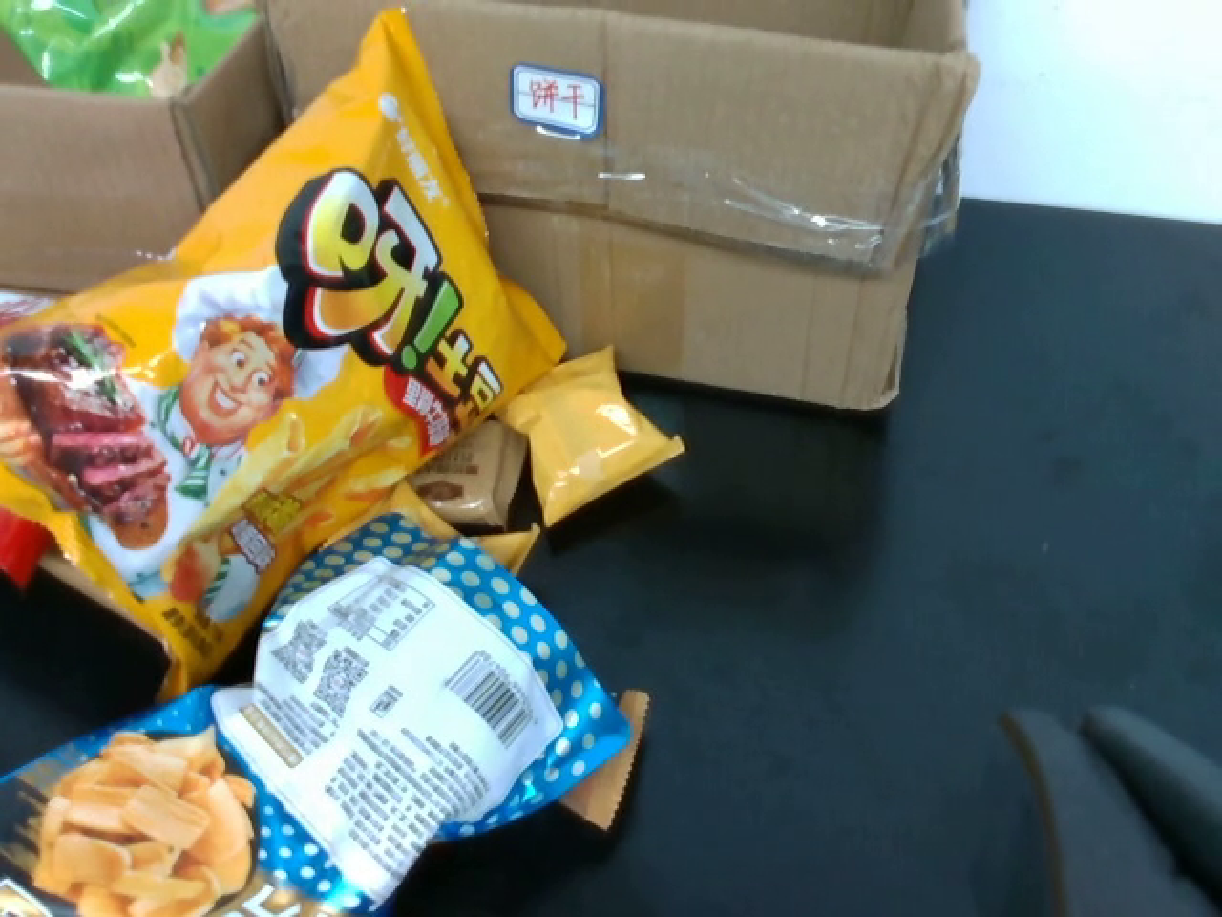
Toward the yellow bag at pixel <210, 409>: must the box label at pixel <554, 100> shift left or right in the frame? left
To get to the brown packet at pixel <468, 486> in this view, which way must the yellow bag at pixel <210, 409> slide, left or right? right
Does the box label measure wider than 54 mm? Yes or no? no
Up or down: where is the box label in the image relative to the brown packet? up
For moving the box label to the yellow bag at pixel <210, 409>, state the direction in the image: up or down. down
